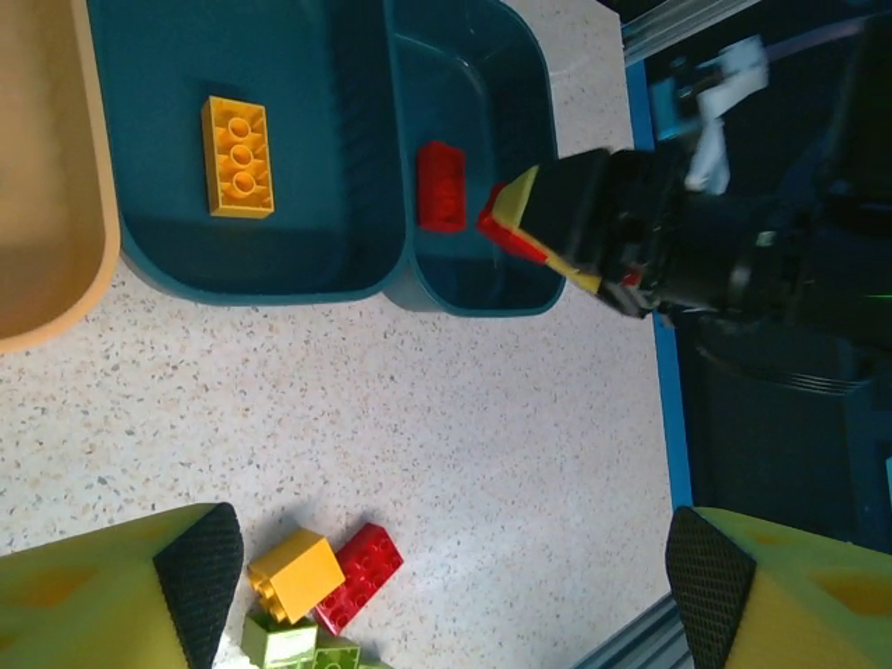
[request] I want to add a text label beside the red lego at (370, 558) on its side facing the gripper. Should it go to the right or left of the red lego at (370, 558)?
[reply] right
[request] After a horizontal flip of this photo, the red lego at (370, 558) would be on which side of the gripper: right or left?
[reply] right
